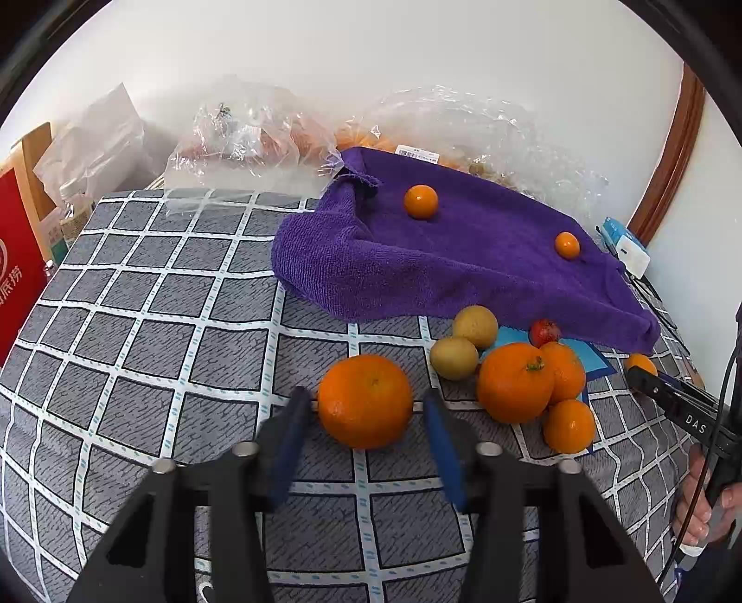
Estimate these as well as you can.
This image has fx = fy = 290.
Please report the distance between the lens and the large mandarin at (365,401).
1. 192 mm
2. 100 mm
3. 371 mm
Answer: 2
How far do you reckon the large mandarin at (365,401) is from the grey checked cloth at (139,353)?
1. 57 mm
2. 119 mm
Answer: 2
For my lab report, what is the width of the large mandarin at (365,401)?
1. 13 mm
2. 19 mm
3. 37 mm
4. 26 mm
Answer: 3
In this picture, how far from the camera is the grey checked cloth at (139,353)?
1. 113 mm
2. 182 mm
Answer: 1
